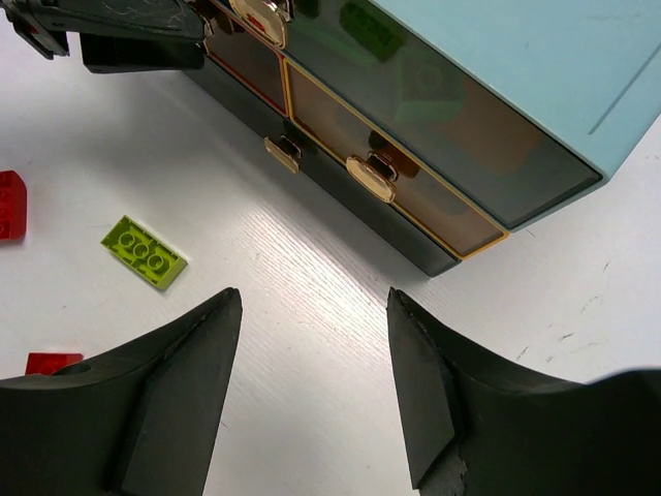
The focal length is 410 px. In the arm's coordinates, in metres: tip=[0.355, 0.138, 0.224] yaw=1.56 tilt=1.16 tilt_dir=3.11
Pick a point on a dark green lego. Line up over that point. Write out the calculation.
Dark green lego: at (372, 30)
Where the gripper would land: (313, 337)
Error right in the image ≈ 0.021 m
Error up in the image ≈ 0.103 m
Image right, in the arm's axes = (cos(yaw), sin(yaw)) = (cos(1.56), sin(1.56)) = (0.011, 1.000)
Image up, in the arm's axes = (-sin(yaw), cos(yaw)) = (-1.000, 0.011)
Move = error right × image right + error up × image up = 0.021 × (0.011, 1.000) + 0.103 × (-1.000, 0.011) = (-0.103, 0.022) m
New position = tip + move = (0.355, 0.138) + (-0.103, 0.022) = (0.252, 0.160) m
Distance to move = √((-0.103)² + 0.022²) = 0.105 m
Lined up already (within 0.02 m)? 0.105 ≥ 0.02, so no
